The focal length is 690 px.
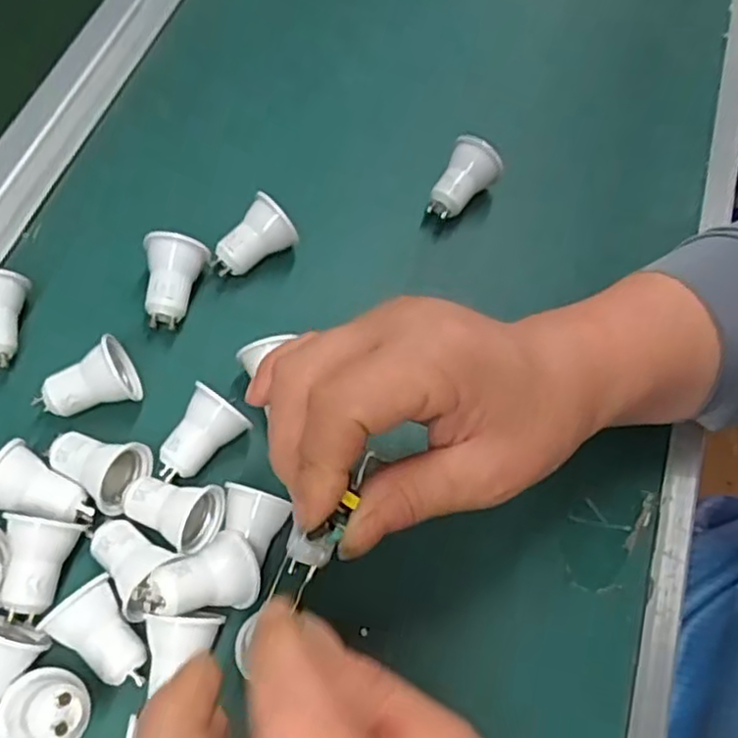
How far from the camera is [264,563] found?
29.2 centimetres

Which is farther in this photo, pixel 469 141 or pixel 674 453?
pixel 469 141

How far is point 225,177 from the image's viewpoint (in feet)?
1.470

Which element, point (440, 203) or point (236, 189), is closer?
point (440, 203)

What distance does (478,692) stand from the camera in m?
0.296

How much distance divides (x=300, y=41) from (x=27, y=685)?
0.413 metres

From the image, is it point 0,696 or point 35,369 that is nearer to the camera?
point 0,696

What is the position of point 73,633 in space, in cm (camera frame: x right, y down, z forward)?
(-12.0, 10.7, 26.9)

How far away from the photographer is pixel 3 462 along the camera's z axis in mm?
299

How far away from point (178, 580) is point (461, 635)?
5.17 inches

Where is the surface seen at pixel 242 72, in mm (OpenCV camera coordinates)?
(-82, -190, 460)

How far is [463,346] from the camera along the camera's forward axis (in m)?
0.222

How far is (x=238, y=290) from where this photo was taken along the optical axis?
1.272ft

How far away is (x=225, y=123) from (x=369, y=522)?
1.054 ft

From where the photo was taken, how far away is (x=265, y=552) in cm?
29.2

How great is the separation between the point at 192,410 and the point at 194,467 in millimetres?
27

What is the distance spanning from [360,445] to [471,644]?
149 mm

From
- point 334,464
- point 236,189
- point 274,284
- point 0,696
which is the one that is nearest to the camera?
point 334,464

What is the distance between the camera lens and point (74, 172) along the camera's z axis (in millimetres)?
410

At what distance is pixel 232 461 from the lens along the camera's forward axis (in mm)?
334

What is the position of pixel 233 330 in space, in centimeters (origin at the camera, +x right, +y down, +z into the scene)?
(-7.6, -2.0, 38.5)

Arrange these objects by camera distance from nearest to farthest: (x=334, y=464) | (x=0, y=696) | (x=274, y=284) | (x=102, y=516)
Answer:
(x=334, y=464)
(x=0, y=696)
(x=102, y=516)
(x=274, y=284)

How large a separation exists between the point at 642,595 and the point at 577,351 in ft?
0.459
